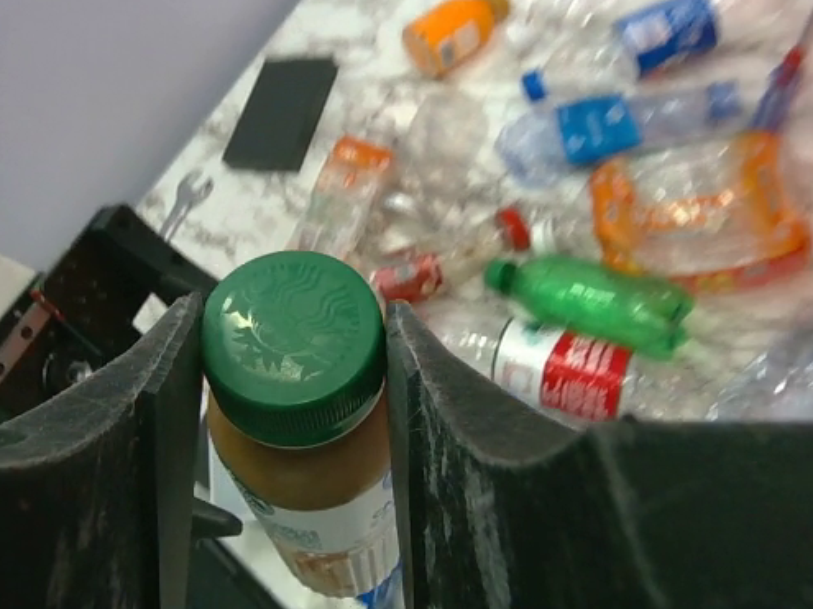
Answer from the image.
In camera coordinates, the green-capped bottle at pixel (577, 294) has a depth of 0.49 m.
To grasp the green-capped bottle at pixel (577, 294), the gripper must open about 0.05 m.
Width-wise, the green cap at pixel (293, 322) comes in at 0.04 m.
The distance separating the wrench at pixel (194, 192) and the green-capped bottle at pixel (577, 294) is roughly 0.48 m.
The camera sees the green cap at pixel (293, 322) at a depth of 0.13 m.
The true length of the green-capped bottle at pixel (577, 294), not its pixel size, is 0.15 m.
